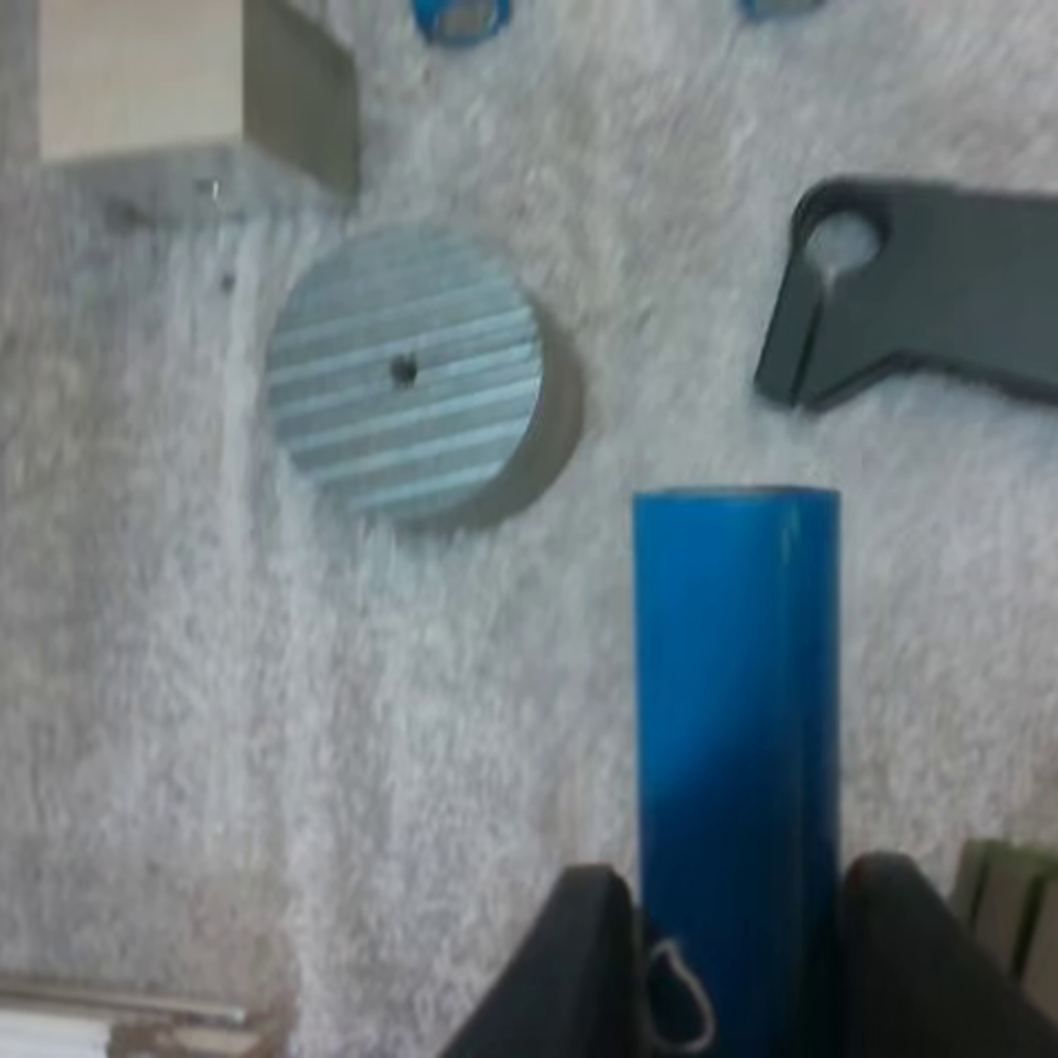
Q1. If a printed copy of the photo were rotated by 180 degrees once, where would the dark bracket be, left or right?
(A) left
(B) right
A1. (A) left

Q2. Rotate the picture 270 degrees clockwise. Does the ribbed metal disc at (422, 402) end up above or below the blue cylinder at (735, 567)?
(A) above
(B) below
A2. (B) below

Q3. Suppose each object is pasted where the other one was. Is the blue cylinder at (735, 567) now to the left or right of the ribbed metal disc?
(A) right
(B) left
A3. (B) left

Q4. If someone said the blue cylinder at (735, 567) is nearer the camera than the dark bracket, would they be right or wrong?
(A) wrong
(B) right
A4. (B) right

Q5. To slide the dark bracket away from the centre of the photo, which side of it should you push on, left or right?
(A) left
(B) right
A5. (A) left

